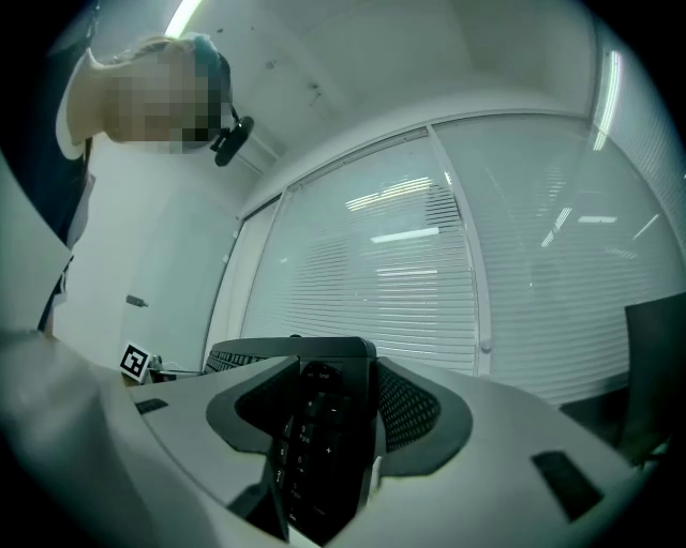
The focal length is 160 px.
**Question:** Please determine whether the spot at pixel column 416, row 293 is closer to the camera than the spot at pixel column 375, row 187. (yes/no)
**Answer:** Yes

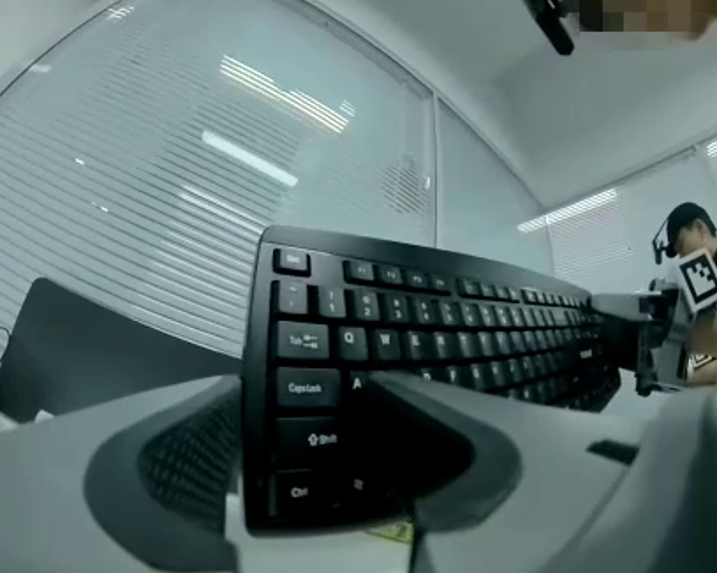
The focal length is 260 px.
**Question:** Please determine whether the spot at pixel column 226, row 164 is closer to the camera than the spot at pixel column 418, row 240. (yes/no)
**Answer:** Yes

